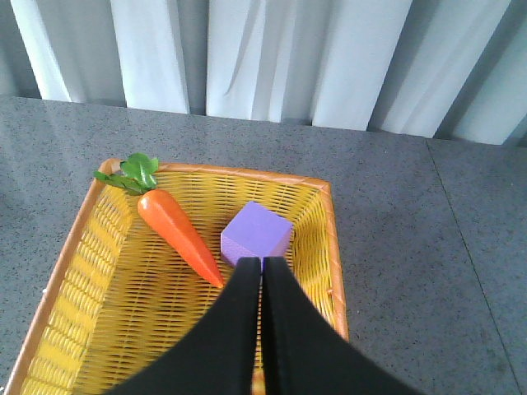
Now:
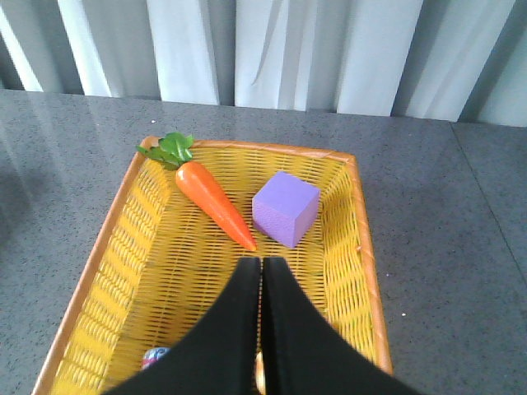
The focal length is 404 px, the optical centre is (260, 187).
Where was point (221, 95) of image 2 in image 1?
[192, 101]
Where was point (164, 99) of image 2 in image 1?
[129, 106]
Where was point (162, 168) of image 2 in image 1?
[124, 193]
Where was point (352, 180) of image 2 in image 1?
[326, 212]
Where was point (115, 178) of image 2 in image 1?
[72, 199]
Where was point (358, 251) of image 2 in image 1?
[329, 294]
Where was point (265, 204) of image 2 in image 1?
[234, 240]
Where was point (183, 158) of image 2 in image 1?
[147, 184]
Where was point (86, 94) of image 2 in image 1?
[44, 98]
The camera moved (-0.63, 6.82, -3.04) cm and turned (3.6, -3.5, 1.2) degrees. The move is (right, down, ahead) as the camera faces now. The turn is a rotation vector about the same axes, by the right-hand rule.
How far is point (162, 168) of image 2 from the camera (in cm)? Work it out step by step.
In image 1: (124, 193)
Lens distortion: small
Without the rotation = (124, 193) rotated by (-3.6, 3.5, -1.2) degrees = (151, 221)
Shift in y = 221 − 168 = 53 px
Pixels from centre = 221 − 187 = 34 px
Depth = (focal length × move down − pixels from centre × move ahead) / shift = (404 × 6.82 − 34 × (-3.04)) / 53 = (2755.28 − (-103.36)) / 53 = 2858.64 / 53 = 53.9 cm
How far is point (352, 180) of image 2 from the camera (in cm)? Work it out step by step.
In image 1: (326, 212)
Lens distortion: small
Without the rotation = (326, 212) rotated by (-3.6, 3.5, -1.2) degrees = (353, 236)
Shift in y = 236 − 180 = 56 px
Pixels from centre = 236 − 187 = 49 px
Depth = (focal length × move down − pixels from centre × move ahead) / shift = (404 × 6.82 − 49 × (-3.04)) / 56 = (2755.28 − (-148.96)) / 56 = 2904.24 / 56 = 51.9 cm
